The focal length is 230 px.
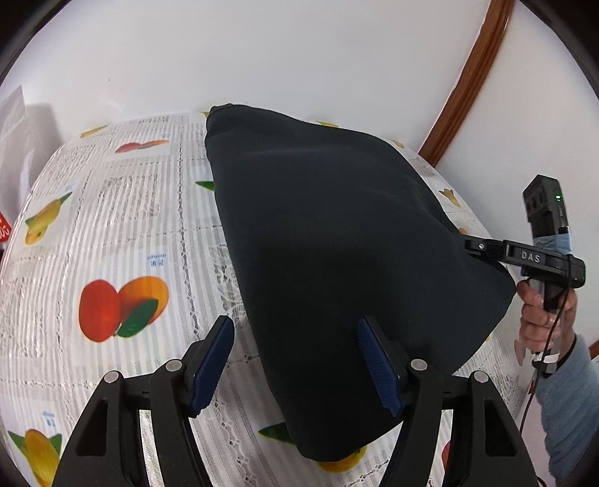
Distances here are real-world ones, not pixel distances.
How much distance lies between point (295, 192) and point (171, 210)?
0.12 m

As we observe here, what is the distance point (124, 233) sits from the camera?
16.3 centimetres

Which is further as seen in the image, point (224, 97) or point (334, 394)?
point (224, 97)

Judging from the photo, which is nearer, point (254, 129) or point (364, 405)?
point (364, 405)

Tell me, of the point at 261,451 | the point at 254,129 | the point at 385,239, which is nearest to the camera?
the point at 261,451

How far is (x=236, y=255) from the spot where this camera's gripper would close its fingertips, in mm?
51

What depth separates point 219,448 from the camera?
0.10 m

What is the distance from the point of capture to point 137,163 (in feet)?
0.72

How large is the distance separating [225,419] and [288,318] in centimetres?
7.5

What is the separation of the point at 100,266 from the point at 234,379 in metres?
0.14

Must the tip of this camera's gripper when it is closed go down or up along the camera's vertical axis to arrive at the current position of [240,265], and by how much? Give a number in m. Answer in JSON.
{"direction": "up", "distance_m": 0.030}

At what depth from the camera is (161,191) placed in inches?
7.97

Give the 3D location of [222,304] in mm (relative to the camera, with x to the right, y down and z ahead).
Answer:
(-50, 33, 155)

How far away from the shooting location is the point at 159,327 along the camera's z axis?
13.1cm

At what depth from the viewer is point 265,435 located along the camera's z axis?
0.11m

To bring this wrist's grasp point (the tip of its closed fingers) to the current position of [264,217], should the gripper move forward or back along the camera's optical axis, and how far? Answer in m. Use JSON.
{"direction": "forward", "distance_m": 0.023}

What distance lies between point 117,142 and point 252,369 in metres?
0.36

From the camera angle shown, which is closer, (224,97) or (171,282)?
(171,282)

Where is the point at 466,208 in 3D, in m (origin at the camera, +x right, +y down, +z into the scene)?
(0.417, -0.121, 0.438)

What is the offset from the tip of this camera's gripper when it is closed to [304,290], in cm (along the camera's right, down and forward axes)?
(0.6, -1.6, 0.1)

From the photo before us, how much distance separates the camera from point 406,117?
500 millimetres

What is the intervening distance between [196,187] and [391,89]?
53.4cm

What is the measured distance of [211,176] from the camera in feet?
0.77

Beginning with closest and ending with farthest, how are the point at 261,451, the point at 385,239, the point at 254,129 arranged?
the point at 261,451
the point at 385,239
the point at 254,129

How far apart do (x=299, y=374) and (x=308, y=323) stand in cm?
2.8

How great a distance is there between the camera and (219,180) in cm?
17.4

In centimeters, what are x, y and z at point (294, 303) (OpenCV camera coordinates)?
(0.0, 2.5, 12.7)
